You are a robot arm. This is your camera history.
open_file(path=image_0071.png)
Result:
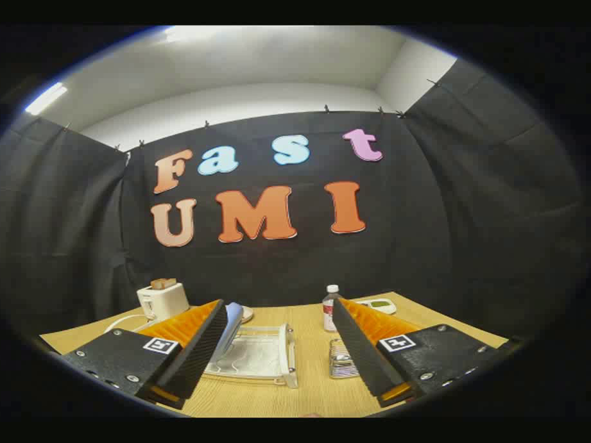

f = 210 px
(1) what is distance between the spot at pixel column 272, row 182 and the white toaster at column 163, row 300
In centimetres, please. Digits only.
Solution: 70.3
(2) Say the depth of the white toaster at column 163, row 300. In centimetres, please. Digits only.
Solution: 55.9
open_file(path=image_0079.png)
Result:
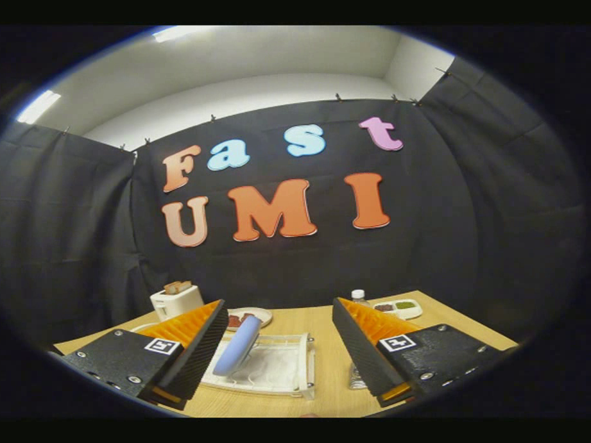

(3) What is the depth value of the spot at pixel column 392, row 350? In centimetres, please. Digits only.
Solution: 6.2
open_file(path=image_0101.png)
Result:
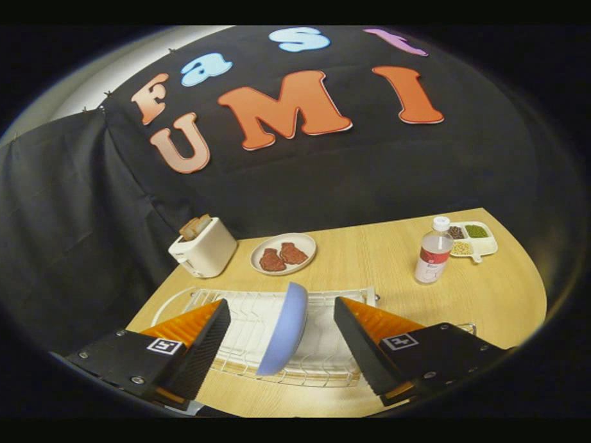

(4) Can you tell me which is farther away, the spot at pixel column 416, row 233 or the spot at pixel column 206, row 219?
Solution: spot at pixel column 206, row 219
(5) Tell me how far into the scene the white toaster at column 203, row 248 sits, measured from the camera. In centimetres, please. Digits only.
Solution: 54.6
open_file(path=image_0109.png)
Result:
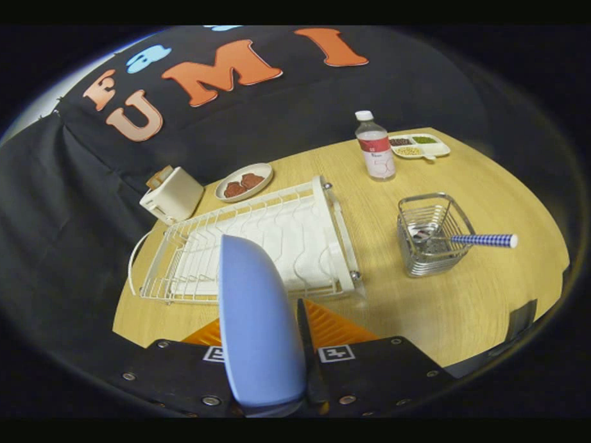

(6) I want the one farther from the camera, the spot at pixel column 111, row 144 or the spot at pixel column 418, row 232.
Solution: spot at pixel column 111, row 144
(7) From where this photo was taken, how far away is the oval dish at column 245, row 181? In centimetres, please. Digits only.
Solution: 61.6
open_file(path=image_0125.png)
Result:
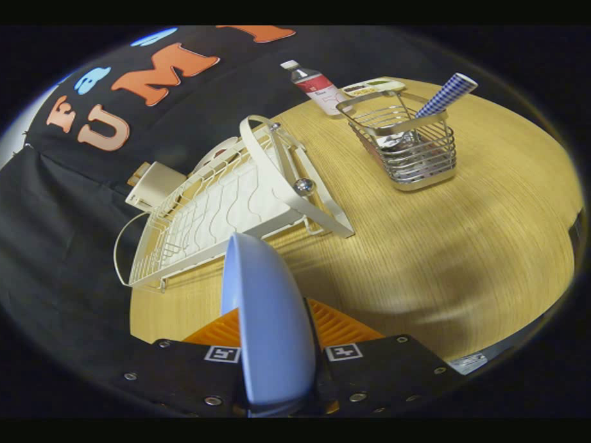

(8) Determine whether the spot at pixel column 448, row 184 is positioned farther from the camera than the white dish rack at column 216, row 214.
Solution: no
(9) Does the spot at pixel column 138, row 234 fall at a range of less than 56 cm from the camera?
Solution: no
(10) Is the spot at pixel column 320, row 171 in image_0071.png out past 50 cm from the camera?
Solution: yes
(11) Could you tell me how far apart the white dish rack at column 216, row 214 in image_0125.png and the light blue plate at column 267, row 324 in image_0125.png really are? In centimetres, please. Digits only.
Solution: 36.2
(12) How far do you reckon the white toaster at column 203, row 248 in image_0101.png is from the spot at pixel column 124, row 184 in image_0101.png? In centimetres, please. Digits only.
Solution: 65.8
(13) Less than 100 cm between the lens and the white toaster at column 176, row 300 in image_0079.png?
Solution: yes
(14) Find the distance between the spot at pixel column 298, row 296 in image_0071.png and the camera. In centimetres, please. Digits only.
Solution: 83.7
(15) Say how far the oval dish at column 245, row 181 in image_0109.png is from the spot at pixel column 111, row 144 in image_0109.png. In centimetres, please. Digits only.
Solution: 71.7
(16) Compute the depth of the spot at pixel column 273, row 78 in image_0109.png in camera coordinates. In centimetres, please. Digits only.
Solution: 49.6
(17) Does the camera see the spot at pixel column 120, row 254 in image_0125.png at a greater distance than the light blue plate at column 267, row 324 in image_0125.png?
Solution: yes
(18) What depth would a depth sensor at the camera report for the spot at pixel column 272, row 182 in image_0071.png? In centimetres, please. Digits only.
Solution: 90.9
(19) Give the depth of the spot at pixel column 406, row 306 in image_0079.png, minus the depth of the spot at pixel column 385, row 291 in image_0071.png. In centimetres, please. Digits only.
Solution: -22.1
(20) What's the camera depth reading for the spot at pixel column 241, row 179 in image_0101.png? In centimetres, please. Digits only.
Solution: 69.7
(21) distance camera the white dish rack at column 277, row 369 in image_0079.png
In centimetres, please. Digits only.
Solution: 36.4
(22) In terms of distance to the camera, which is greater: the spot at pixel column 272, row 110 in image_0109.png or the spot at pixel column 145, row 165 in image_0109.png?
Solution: spot at pixel column 145, row 165 in image_0109.png
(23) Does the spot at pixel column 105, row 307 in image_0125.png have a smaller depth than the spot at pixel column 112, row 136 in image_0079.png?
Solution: yes
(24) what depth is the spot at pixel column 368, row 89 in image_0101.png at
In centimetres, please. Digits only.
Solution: 43.6
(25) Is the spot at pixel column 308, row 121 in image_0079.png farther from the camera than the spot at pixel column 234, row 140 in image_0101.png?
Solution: yes
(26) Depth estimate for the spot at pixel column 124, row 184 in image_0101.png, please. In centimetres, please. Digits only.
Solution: 74.8
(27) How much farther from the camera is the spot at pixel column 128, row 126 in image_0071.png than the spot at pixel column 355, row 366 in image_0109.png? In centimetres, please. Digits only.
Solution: 113.6
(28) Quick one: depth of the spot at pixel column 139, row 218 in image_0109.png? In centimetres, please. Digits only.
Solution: 88.3
